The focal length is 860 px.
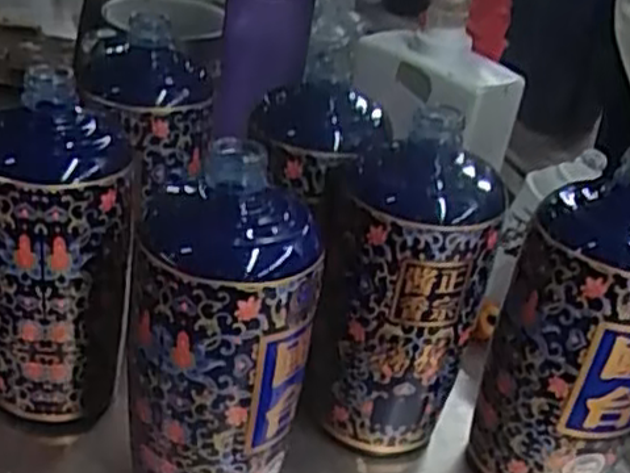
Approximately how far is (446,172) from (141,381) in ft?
0.579

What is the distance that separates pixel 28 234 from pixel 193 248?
0.097 metres

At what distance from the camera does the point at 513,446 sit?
45.3 centimetres

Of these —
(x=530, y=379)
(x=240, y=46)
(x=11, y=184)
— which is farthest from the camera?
(x=240, y=46)

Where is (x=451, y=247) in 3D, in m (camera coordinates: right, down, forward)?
(0.064, 0.006, 0.417)

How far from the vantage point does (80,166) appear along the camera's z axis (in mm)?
403

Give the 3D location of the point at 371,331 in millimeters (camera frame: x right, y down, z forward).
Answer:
(28, 49, 441)

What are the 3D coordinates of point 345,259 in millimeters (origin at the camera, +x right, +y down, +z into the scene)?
(15, 12, 435)

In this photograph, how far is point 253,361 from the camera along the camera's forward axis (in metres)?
0.361

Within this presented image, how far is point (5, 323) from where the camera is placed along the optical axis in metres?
0.427

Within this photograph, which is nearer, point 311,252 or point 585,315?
point 311,252

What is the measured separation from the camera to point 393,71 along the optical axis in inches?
22.03

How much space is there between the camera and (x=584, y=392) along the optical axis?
0.422m

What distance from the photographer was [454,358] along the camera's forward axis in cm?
45.4

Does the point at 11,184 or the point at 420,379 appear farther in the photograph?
the point at 420,379

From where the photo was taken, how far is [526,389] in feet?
1.425

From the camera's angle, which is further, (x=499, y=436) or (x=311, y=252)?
(x=499, y=436)

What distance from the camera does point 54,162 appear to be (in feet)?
1.292

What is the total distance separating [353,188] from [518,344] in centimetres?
11.3

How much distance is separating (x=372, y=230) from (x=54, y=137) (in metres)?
0.158

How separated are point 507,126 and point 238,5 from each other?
0.285 m

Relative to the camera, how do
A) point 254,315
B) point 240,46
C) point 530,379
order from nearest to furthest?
point 254,315 < point 530,379 < point 240,46

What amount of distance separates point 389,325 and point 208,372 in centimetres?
11.4
